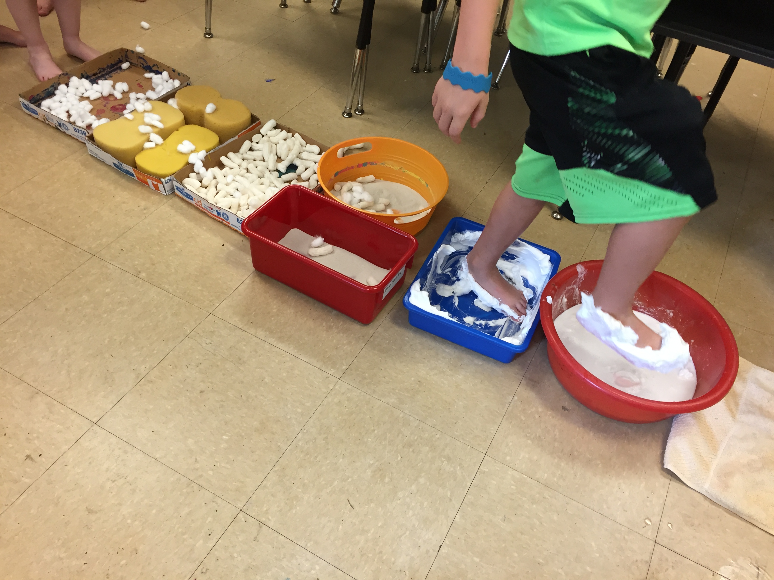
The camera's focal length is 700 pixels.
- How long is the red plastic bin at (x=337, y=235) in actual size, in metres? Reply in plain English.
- 0.32 m end to end.
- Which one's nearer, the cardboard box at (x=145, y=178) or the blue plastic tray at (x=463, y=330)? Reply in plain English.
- That's the blue plastic tray.
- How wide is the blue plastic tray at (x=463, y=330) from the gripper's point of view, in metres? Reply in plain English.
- roughly 0.25 m
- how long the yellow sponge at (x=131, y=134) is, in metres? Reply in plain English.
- It comes to about 0.19 m.
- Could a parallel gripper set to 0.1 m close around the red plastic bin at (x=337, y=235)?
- No.
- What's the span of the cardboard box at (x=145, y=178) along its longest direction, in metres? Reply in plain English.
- 0.37 m.
